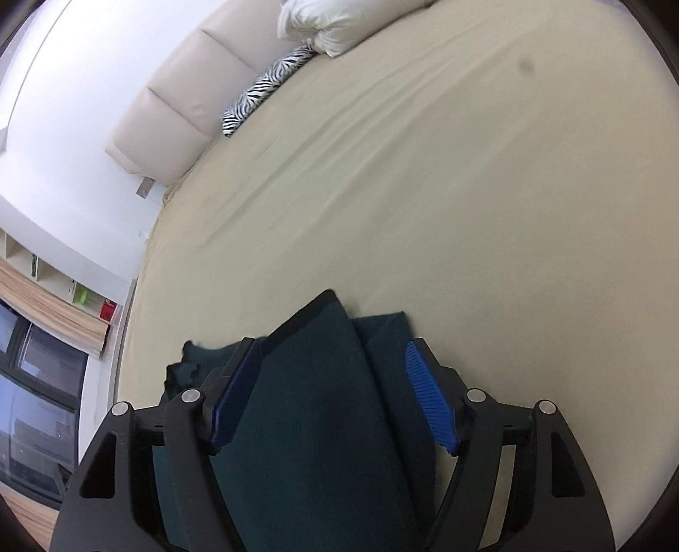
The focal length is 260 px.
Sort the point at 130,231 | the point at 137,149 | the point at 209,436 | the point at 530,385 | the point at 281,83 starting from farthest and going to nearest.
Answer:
the point at 130,231, the point at 137,149, the point at 281,83, the point at 530,385, the point at 209,436

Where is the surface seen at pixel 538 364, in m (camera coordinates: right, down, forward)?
(0.111, 0.050, 0.109)

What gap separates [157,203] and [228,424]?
2.247 metres

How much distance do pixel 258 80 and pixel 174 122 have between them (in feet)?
2.207

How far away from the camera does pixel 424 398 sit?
0.294ft

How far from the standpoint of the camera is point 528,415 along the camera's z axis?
62 mm

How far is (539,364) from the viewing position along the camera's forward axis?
0.108 meters

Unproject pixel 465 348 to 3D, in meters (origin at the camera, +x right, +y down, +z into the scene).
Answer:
(0.076, 0.044, 0.141)

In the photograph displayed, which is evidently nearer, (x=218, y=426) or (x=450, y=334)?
(x=218, y=426)

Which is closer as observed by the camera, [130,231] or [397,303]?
[397,303]

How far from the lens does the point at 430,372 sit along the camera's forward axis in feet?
0.299

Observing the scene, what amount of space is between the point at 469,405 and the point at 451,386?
1.2cm

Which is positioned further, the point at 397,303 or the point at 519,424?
the point at 397,303

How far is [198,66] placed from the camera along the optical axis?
90.3cm

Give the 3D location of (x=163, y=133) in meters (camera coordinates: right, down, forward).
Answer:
(-1.079, -0.874, 1.168)

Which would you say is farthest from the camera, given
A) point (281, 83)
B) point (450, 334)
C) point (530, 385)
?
point (281, 83)

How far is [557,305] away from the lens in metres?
0.113

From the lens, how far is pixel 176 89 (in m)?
0.972

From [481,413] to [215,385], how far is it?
89mm

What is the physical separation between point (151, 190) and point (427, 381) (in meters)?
2.251

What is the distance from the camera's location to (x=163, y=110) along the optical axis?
41.95 inches

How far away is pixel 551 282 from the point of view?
0.393 feet

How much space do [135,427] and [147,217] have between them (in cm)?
230.9
